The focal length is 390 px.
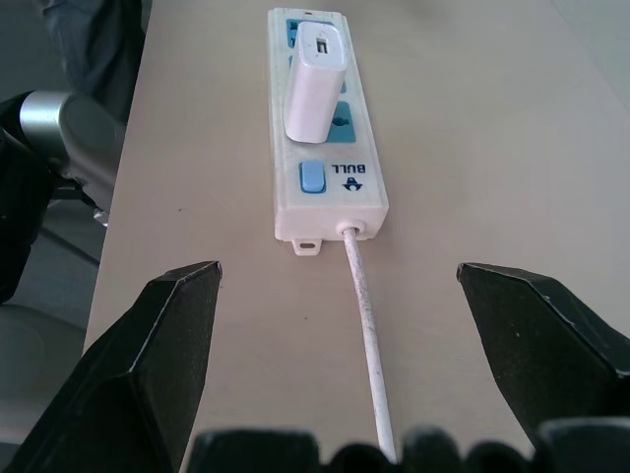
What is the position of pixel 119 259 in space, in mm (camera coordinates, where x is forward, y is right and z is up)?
(198, -97, -12)

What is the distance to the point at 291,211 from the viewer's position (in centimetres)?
18.1

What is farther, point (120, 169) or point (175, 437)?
point (120, 169)

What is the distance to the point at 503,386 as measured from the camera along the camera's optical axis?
0.084m

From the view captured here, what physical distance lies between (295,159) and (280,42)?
9.8 centimetres

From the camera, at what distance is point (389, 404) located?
16.0cm

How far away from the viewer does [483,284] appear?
89 mm

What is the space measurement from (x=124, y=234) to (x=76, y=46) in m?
0.834

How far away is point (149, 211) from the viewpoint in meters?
0.214

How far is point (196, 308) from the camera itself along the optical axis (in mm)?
83

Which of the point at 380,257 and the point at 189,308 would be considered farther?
the point at 380,257

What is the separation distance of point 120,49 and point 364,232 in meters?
0.870

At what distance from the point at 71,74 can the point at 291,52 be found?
0.832 m

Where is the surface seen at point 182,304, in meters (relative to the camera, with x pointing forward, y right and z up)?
(0.074, -0.024, -0.013)

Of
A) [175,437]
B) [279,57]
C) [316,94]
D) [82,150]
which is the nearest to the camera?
[175,437]

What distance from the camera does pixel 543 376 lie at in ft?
0.230

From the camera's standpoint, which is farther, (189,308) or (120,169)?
(120,169)

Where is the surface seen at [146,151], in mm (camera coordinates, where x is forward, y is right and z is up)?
(235, -100, 52)

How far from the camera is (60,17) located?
0.798 meters

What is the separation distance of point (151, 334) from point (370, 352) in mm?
114

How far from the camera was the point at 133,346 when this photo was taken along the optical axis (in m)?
0.061

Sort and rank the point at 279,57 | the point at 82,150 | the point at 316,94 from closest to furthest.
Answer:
1. the point at 316,94
2. the point at 279,57
3. the point at 82,150
